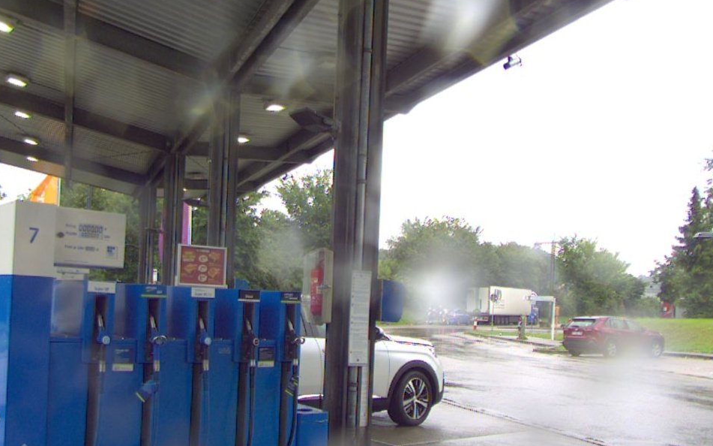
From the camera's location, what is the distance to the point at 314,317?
6.27m

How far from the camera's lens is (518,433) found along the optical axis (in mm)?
8596

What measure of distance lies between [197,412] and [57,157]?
711 inches

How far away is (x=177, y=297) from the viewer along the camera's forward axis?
17.1 feet

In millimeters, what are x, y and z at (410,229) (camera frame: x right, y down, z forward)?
(5362, 758, 79627)

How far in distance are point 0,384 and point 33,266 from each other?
2.39 feet

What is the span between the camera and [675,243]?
51056 mm

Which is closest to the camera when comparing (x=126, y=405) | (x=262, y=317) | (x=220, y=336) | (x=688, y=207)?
(x=126, y=405)

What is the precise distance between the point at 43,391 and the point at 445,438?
4989 millimetres

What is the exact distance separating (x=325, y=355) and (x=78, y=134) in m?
14.9

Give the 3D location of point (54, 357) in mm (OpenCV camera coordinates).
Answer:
(-1926, 816, 4432)

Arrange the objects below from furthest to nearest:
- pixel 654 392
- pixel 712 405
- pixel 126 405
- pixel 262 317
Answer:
pixel 654 392 > pixel 712 405 > pixel 262 317 > pixel 126 405

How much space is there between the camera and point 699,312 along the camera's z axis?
4691cm

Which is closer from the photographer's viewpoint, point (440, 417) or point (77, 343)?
point (77, 343)

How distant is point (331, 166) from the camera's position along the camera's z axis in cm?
656

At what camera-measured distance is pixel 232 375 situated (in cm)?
541

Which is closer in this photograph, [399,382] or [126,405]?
[126,405]

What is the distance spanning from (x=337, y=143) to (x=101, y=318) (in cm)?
271

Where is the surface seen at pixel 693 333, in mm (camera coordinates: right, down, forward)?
(16770, 5555, 40728)

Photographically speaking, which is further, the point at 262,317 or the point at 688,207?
the point at 688,207

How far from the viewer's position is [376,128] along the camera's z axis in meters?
6.83

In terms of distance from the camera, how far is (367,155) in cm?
674

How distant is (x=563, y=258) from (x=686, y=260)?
1287 inches
